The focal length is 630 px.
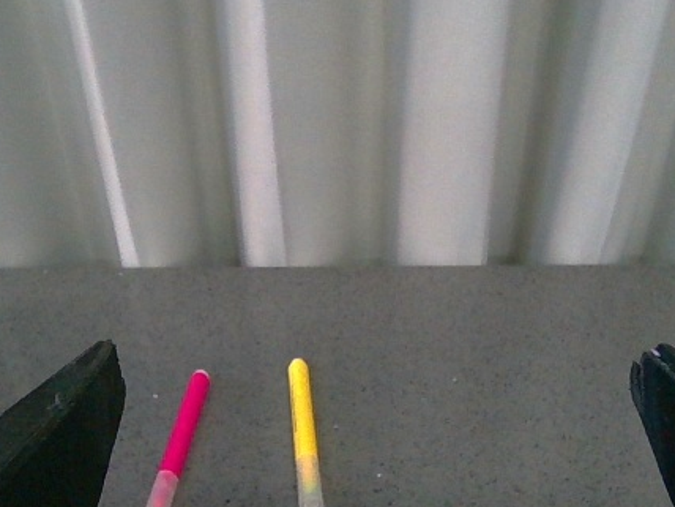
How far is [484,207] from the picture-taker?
62.0 centimetres

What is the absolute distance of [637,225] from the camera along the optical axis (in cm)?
68.8

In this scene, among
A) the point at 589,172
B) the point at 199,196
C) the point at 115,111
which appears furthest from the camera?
the point at 199,196

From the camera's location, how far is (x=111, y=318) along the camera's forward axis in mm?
582

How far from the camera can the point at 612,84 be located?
21.47 inches

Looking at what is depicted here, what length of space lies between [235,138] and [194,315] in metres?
0.170

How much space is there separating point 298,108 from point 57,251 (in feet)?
1.076

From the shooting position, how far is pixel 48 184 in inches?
25.28

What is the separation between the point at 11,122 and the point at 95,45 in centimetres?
13.8

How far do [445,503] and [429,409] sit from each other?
80mm

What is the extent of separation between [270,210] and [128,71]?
185mm

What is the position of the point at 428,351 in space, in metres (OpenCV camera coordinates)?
(0.076, 0.082, 0.540)

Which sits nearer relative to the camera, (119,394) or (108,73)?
(119,394)

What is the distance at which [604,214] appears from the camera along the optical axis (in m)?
0.626

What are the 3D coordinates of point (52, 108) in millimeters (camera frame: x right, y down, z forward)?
(-282, -144, 605)

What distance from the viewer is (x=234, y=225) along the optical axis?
66.4cm

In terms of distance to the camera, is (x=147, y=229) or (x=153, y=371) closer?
(x=153, y=371)

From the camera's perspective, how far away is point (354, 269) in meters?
0.653

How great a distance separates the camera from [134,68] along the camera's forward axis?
0.546 meters

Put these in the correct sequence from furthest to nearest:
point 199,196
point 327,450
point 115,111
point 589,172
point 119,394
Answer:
point 199,196 → point 589,172 → point 115,111 → point 327,450 → point 119,394

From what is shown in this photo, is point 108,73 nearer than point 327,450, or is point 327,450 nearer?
point 327,450

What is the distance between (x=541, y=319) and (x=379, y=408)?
189 millimetres

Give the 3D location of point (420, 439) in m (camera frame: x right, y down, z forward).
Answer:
(0.059, 0.133, 0.458)
